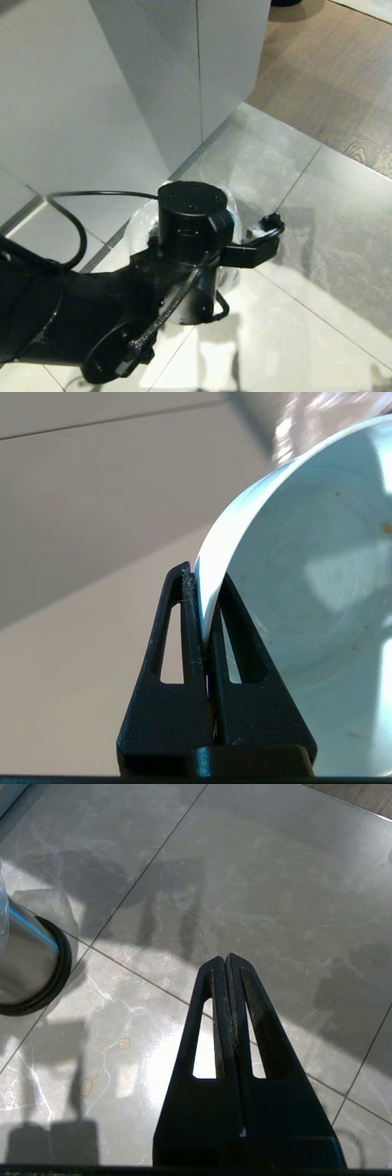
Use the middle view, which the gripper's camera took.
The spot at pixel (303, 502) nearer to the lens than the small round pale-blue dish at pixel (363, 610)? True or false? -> True
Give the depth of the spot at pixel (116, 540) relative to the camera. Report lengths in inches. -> 17.3in
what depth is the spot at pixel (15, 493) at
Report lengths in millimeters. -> 406mm
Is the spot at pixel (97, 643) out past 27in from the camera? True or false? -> False
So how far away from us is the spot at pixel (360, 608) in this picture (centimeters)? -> 21.6cm
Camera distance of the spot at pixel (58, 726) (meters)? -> 0.329m
